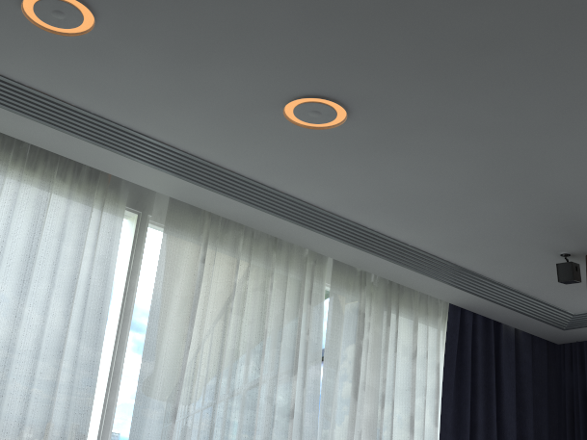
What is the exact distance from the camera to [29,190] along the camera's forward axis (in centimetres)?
391

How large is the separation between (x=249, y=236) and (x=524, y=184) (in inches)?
60.0

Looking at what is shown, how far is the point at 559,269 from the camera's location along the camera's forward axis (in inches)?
174

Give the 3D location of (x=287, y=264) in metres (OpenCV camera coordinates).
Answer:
(-0.03, 0.24, 4.67)

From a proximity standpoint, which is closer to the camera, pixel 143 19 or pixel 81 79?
pixel 143 19

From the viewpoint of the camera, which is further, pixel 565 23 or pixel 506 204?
pixel 506 204

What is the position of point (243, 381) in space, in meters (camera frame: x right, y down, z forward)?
(-0.26, 0.82, 4.36)

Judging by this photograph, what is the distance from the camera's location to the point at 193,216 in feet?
14.4

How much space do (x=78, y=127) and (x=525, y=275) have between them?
102 inches

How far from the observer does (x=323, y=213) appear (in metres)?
4.24

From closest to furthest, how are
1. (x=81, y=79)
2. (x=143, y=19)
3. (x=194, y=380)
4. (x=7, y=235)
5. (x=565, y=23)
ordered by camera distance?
(x=565, y=23) < (x=143, y=19) < (x=81, y=79) < (x=7, y=235) < (x=194, y=380)

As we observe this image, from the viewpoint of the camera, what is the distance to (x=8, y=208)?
378 centimetres

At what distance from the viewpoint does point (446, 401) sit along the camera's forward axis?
5223 millimetres

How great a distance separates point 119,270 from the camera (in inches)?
165

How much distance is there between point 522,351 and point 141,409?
291 centimetres

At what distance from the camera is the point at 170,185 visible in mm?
4094

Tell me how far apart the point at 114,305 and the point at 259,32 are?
6.06 feet

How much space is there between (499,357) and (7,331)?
10.8ft

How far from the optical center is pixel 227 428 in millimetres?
4193

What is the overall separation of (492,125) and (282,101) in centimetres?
80

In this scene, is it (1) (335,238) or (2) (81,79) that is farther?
(1) (335,238)

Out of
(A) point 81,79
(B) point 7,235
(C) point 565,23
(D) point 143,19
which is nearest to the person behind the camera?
(C) point 565,23

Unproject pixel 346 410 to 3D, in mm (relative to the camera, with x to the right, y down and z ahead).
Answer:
(286, 1037, 4694)
